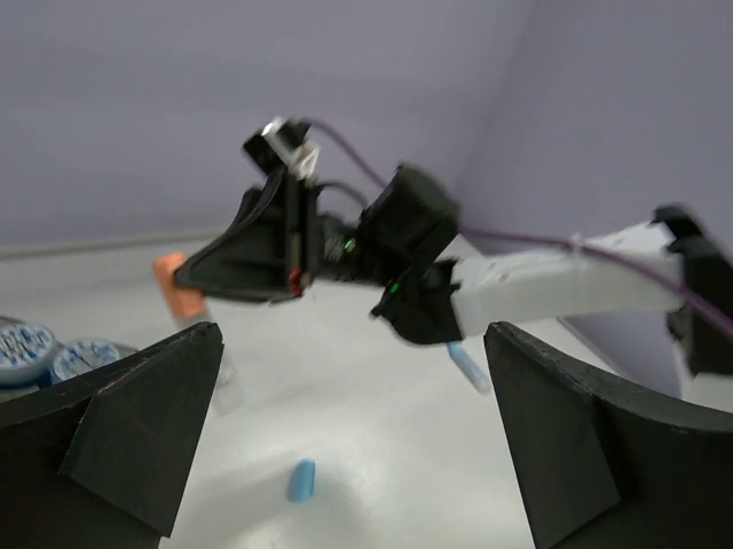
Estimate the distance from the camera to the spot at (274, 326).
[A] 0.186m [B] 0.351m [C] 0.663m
[C] 0.663m
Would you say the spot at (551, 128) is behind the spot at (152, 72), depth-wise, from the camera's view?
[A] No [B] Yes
[B] Yes
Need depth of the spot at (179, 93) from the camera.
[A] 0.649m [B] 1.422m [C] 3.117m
[A] 0.649m
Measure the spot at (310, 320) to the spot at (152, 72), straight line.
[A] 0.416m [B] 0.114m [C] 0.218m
[A] 0.416m
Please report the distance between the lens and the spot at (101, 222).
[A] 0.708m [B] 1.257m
[A] 0.708m
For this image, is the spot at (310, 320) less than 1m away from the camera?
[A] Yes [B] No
[A] Yes
